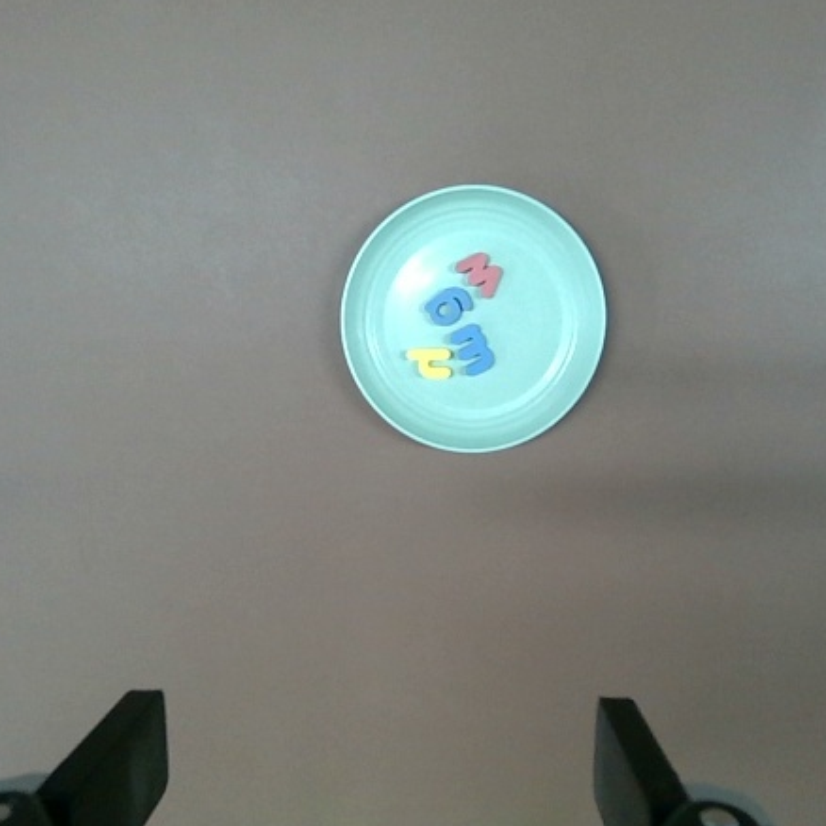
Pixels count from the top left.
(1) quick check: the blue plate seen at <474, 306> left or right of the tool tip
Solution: right
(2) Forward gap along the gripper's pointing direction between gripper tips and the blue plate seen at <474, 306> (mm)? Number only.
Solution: 418
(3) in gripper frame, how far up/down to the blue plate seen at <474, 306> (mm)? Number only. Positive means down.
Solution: -143
